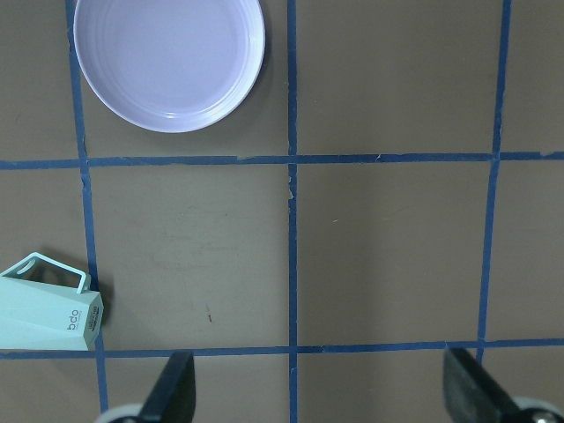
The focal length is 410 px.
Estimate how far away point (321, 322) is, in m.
0.512
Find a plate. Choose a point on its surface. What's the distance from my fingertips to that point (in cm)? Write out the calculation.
Where the fingertips would meet: at (315, 359), depth ≈ 16.0 cm
Plate: at (171, 65), depth ≈ 45.7 cm
Ahead = object depth − fingertip depth = 45.7 − 16.0 = 29.7 cm
Right of the fingertips ≈ -14.0 cm
Down from the fingertips ≈ -22.1 cm
Straight-line distance = √(ahead² + right² + down²) = √(29.7² + (-14.0)² + (-22.1)²) = 39.6 cm
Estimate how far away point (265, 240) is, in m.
0.492
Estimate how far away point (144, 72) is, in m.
0.457
